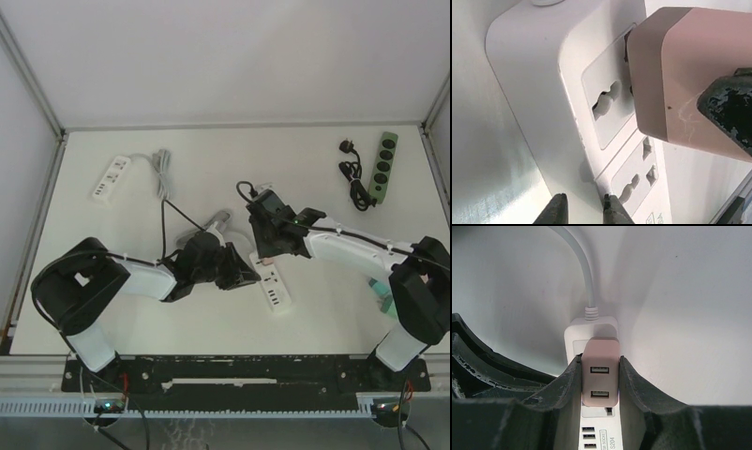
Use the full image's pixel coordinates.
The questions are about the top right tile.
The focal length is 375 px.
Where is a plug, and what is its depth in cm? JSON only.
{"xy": [694, 52], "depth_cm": 10.7}
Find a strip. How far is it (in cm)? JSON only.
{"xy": [565, 104], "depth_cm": 11.4}
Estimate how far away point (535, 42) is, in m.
0.106
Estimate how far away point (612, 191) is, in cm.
14.5
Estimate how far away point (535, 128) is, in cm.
13.1
